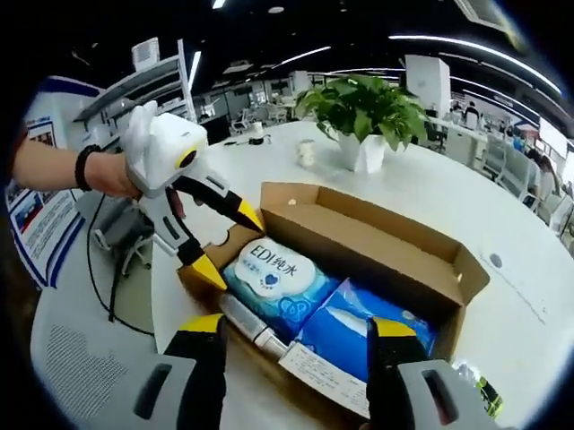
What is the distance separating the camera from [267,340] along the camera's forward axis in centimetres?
18.4

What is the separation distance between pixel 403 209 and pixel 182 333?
1.457ft

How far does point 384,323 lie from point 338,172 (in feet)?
1.711

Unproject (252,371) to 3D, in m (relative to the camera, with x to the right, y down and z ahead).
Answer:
(-0.052, 0.165, 0.175)

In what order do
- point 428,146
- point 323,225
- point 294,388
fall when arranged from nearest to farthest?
point 294,388, point 323,225, point 428,146

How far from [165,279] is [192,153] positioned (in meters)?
0.283

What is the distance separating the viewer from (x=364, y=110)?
37.9 centimetres

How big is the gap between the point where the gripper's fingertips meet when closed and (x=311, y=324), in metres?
0.060

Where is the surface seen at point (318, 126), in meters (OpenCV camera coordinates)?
(0.078, -0.362, 0.582)

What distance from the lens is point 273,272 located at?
8.50 inches

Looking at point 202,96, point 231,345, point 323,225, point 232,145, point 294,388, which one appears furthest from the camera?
point 202,96

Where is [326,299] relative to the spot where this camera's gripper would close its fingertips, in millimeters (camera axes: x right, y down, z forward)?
(21, 20, 70)

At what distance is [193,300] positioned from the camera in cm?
26.2

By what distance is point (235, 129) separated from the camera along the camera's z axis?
13.929 feet

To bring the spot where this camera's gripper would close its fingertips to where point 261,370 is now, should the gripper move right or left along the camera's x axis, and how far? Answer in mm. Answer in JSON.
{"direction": "left", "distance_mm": 52}

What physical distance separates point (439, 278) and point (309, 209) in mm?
238

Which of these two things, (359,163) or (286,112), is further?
(286,112)

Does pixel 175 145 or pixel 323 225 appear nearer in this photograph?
pixel 175 145

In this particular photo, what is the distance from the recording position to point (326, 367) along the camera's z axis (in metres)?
0.129

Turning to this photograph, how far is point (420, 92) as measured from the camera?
310.7 cm

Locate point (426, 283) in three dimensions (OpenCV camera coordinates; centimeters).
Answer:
(12.8, 5.2, 15.0)

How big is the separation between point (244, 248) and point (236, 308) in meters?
0.084

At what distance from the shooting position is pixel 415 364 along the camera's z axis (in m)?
0.049

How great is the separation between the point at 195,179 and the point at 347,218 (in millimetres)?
255

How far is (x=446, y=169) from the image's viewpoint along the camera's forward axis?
549 mm

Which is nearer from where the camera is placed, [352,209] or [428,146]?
[352,209]

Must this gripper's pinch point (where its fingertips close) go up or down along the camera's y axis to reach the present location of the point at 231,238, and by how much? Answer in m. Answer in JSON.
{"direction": "up", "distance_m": 0.045}
